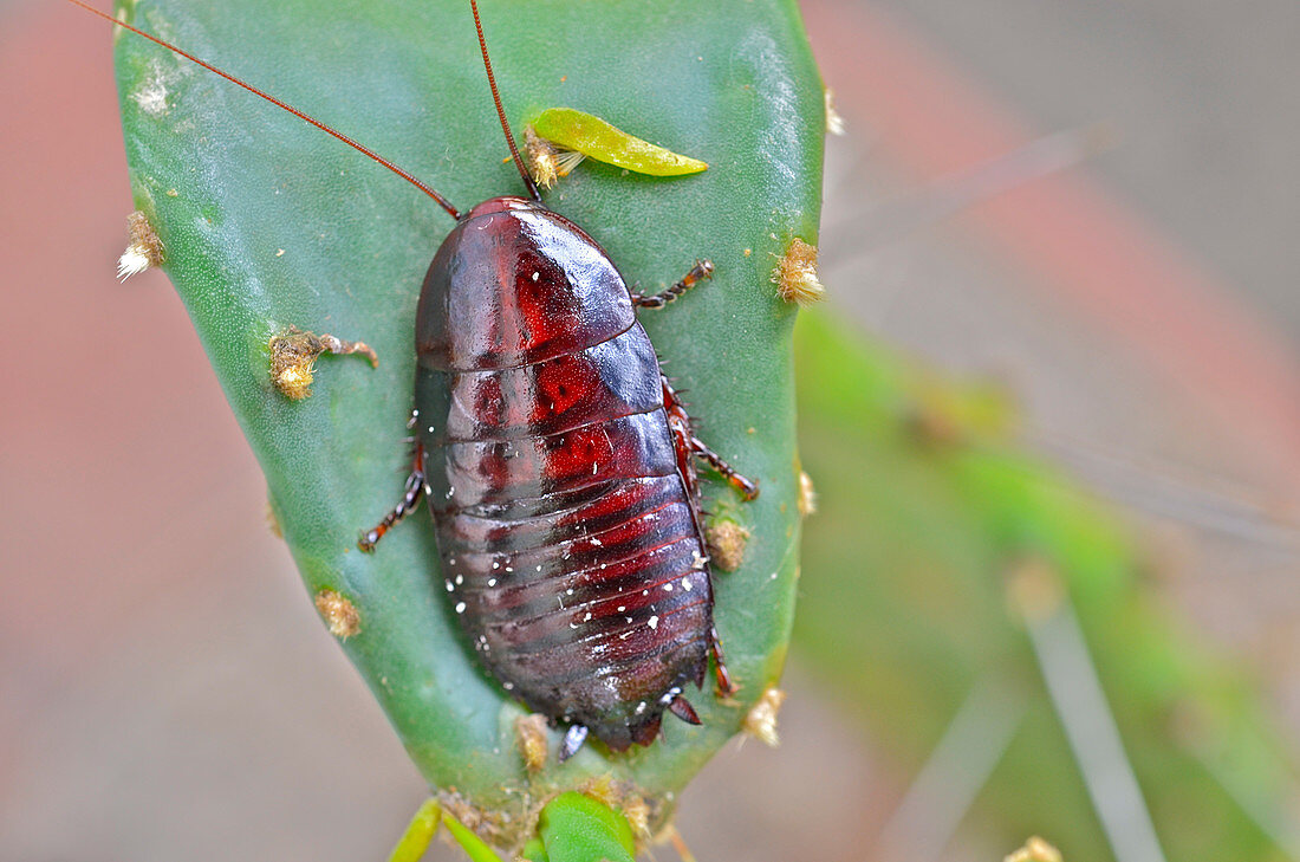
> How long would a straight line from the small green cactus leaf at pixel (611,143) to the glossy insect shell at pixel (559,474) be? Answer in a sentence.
I'd say 0.017 metres.
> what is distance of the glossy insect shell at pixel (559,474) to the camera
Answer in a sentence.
It's about 0.075 metres away.
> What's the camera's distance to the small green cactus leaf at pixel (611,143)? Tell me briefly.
0.073 metres from the camera.
